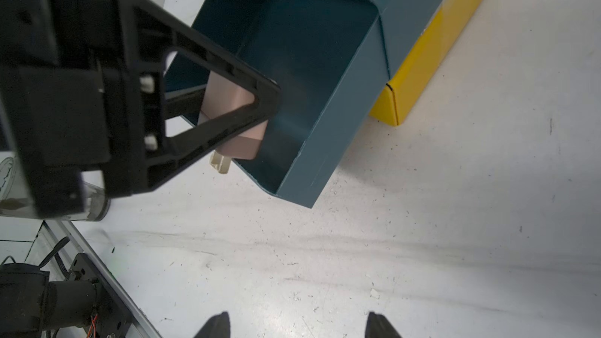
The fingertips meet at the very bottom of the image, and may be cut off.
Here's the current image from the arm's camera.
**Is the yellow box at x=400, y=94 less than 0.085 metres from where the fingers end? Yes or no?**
No

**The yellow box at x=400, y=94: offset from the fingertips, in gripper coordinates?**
Right: 0.092 metres, then up: 0.055 metres, then forward: 0.178 metres

